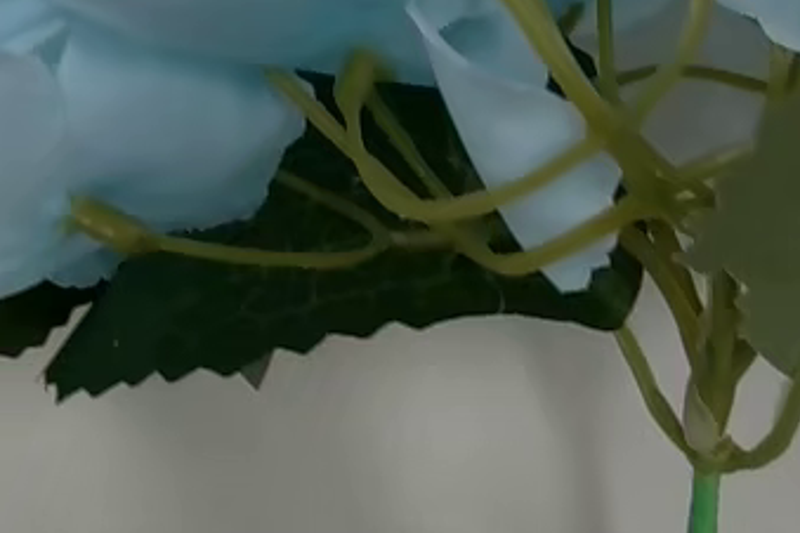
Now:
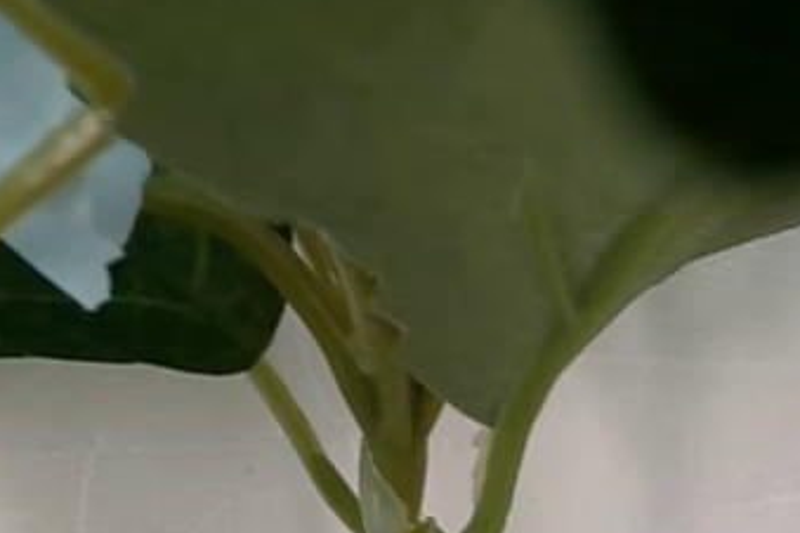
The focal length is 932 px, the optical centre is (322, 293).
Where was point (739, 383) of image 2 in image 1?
out of view
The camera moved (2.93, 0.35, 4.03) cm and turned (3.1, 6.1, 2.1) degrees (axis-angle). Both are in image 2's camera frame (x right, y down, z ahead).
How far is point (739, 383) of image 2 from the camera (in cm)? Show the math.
In image 1: out of view, so can't triangulate
Depth ≈ 10.4 cm
